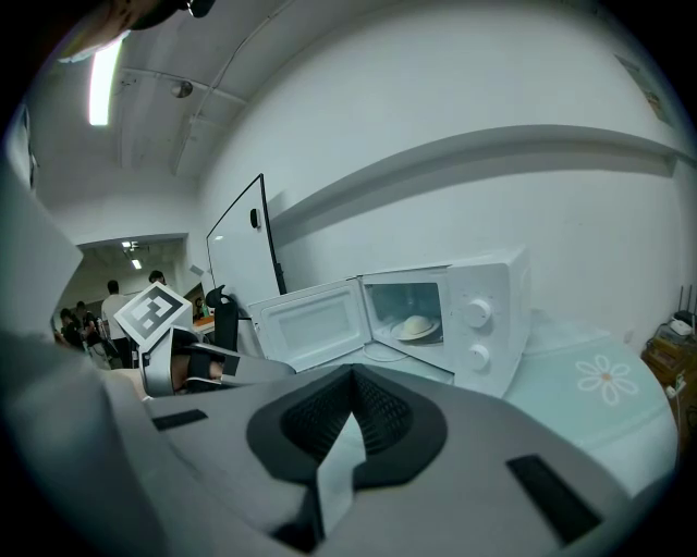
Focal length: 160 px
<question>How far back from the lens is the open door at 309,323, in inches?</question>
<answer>19.5 inches</answer>
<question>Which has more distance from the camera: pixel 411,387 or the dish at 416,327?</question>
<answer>the dish at 416,327</answer>
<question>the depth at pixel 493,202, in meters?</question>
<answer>0.559 meters</answer>
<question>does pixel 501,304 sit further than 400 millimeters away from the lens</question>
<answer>nope</answer>
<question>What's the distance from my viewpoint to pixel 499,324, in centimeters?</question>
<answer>18.3 centimeters</answer>
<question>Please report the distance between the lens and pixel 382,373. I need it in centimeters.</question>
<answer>8.7 centimeters</answer>
